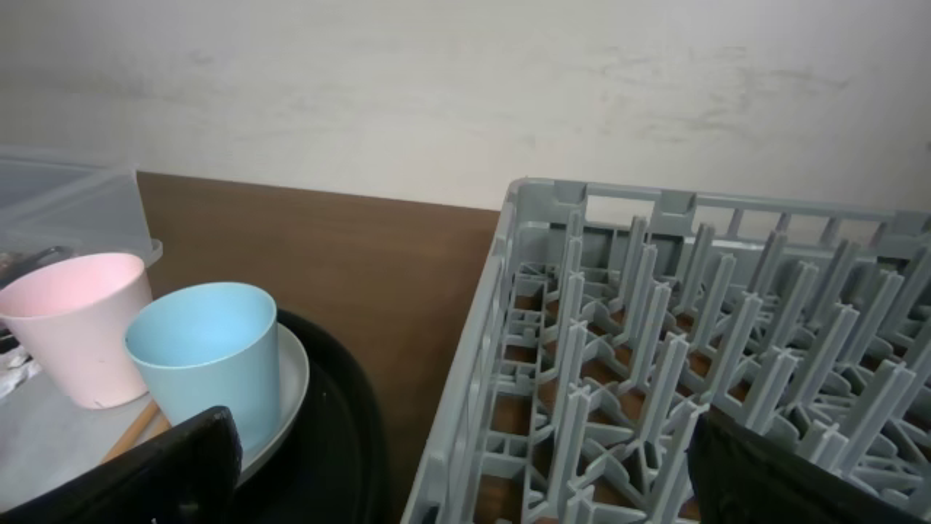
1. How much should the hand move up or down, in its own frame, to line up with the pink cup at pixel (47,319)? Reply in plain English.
The gripper's vertical error to the pink cup at pixel (47,319), expressed in its own frame, is 0.066 m down.
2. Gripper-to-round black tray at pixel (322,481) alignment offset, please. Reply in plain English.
Getting the TCP in line with the round black tray at pixel (322,481) takes 0.081 m to the left and 0.157 m down.
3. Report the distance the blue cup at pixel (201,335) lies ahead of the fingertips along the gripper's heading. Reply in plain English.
The approach-axis offset between the TCP and the blue cup at pixel (201,335) is 0.170 m.
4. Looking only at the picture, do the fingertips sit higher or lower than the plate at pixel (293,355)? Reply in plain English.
In the picture, the fingertips appear lower than the plate at pixel (293,355).
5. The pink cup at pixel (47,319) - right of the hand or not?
no
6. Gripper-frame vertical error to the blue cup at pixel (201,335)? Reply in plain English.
For the arm to point straight at the blue cup at pixel (201,335), its up/down shift in the gripper's own frame is 0.090 m down.
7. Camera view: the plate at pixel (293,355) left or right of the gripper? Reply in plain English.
Relative to the end effector, the plate at pixel (293,355) falls on the left.
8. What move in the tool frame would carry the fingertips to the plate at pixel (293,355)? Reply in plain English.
In the end effector's own frame, reaching the plate at pixel (293,355) takes a move of 0.122 m to the left, 0.131 m down and 0.206 m forward.
